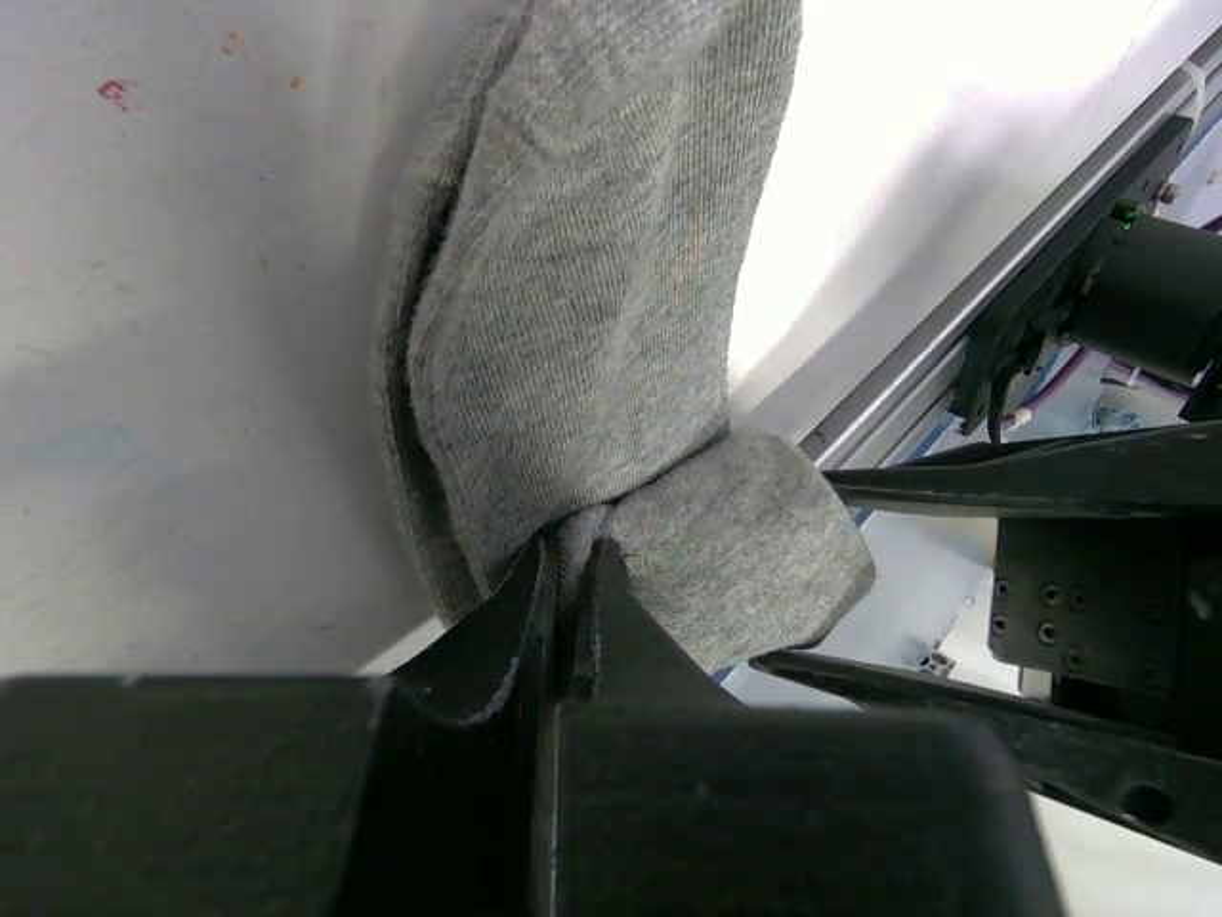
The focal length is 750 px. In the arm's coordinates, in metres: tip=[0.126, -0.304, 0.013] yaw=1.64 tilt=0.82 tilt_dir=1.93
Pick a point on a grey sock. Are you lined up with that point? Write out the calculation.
Grey sock: pixel (575, 209)
Going straight down, the gripper lands at: (542, 525)
Error right in the image ≈ 0.003 m
Error up in the image ≈ 0.068 m
Image right, in the arm's axes = (cos(yaw), sin(yaw)) = (cos(1.64), sin(1.64)) = (-0.069, 0.998)
Image up, in the arm's axes = (-sin(yaw), cos(yaw)) = (-0.998, -0.069)
Move = error right × image right + error up × image up = 0.003 × (-0.069, 0.998) + 0.068 × (-0.998, -0.069) = (-0.068, -0.002) m
Goal = tip + move = (0.126, -0.304) + (-0.068, -0.002) = (0.058, -0.306) m
Length of the move = √((-0.068)² + (-0.002)²) = 0.068 m
Lined up (within 0.02 m)? 0.068 ≥ 0.02, so no
